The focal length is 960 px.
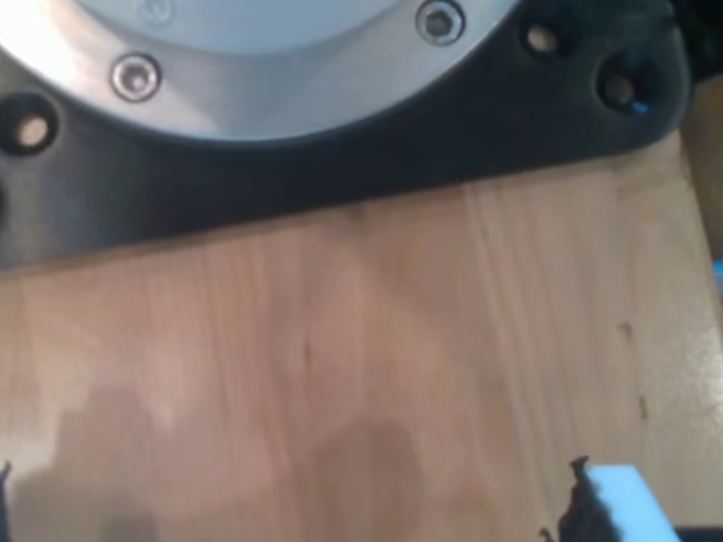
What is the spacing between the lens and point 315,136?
0.535ft

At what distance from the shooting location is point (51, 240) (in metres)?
0.173

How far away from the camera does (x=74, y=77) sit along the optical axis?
15.7 cm

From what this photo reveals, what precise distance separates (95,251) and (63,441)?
35 mm

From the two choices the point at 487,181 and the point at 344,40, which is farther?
the point at 487,181

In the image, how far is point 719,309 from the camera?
187 millimetres

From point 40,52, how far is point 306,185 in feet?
0.170

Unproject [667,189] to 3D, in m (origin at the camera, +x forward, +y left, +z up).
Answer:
(0.187, -0.058, 0.016)

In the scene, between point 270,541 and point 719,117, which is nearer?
point 270,541

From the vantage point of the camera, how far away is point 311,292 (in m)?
0.180

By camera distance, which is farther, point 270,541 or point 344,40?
point 270,541

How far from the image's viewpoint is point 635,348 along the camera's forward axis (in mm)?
185

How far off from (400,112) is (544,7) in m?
0.030

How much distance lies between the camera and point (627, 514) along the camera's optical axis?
11.4 cm

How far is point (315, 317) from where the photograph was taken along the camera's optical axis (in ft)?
0.590

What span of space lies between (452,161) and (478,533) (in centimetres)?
6.9

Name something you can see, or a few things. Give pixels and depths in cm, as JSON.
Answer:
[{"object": "black arm base plate", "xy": [276, 166], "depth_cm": 16.6}]

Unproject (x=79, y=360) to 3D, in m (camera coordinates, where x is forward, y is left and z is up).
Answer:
(0.176, 0.052, -0.016)
